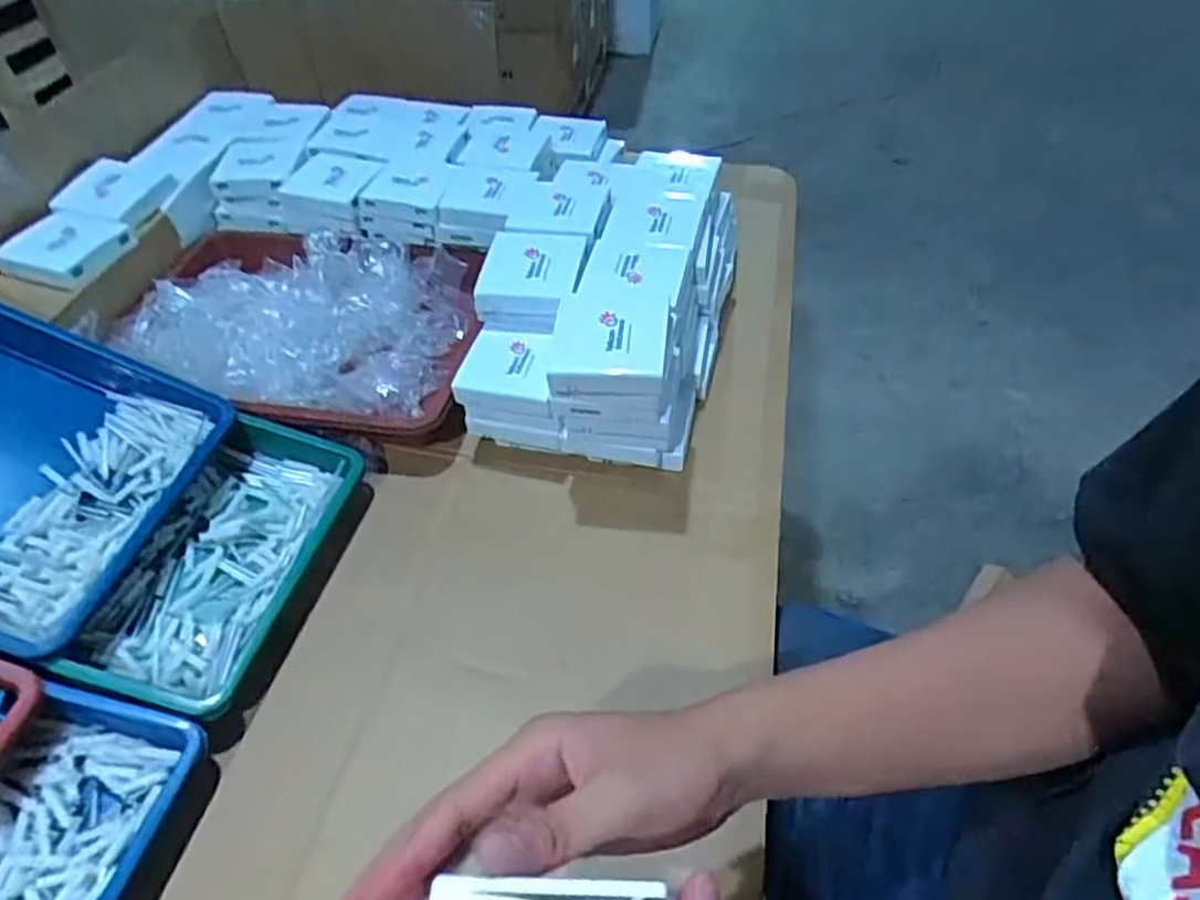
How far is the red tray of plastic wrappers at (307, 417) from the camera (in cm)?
73.2
